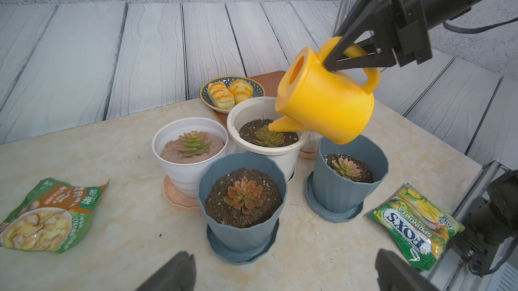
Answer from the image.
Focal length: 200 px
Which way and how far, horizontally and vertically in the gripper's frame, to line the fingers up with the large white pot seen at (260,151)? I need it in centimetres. It's 3 cm left and 7 cm down.
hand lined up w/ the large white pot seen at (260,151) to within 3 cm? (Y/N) N
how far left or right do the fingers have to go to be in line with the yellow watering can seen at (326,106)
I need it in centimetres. I'd say 6 cm right.
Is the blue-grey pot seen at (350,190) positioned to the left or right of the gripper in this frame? Going by the photo, right.
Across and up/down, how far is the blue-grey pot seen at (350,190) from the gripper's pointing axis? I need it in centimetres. Move 12 cm right and 13 cm down.
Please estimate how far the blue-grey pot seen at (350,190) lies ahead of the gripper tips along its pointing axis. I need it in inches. 8 in forward.
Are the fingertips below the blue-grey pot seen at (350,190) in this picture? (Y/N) Y.
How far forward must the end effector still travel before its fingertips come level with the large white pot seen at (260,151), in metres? About 0.23 m, forward only.
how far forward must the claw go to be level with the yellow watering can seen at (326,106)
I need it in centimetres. About 19 cm.
